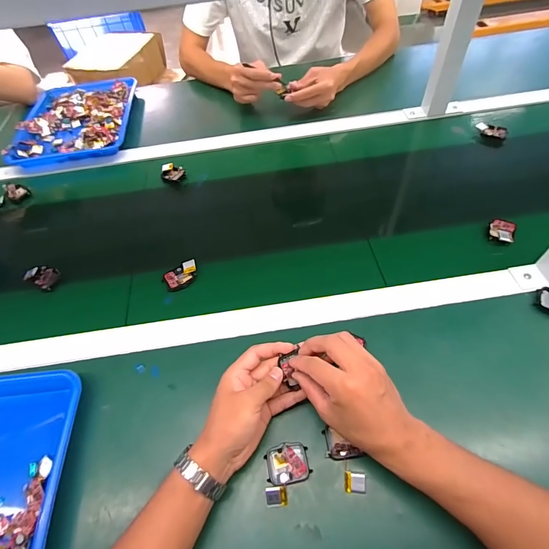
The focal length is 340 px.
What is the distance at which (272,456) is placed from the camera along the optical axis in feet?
1.25

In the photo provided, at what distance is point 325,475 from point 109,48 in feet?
8.66

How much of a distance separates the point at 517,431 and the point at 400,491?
15.1 centimetres

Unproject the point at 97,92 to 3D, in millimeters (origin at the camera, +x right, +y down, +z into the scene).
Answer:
(-425, -438, 824)

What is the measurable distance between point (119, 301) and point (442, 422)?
46.1cm

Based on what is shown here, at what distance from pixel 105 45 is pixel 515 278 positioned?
2602 millimetres

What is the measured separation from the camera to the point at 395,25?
2.645 feet

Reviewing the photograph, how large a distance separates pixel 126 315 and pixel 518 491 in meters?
0.49

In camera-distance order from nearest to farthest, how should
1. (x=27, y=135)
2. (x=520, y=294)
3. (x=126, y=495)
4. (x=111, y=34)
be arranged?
(x=126, y=495) → (x=520, y=294) → (x=27, y=135) → (x=111, y=34)

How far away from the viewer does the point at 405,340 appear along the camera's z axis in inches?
17.64

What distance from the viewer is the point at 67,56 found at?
220.2cm

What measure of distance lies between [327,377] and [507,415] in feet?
0.78

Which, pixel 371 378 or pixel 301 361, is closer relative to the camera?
pixel 371 378

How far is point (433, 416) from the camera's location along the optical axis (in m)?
0.40

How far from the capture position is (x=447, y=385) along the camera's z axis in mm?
414

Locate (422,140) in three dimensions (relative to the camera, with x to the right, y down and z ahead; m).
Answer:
(0.335, -0.304, 0.777)

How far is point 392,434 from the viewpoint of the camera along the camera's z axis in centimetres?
31.4

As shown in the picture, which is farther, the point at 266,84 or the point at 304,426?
the point at 266,84

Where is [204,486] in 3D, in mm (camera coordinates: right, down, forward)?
(-67, 202, 326)

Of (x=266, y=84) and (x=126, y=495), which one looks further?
(x=266, y=84)

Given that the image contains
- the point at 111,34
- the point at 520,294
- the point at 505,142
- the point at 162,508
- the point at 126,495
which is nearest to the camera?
the point at 162,508

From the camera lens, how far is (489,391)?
408 millimetres

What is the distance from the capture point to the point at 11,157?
0.70 metres
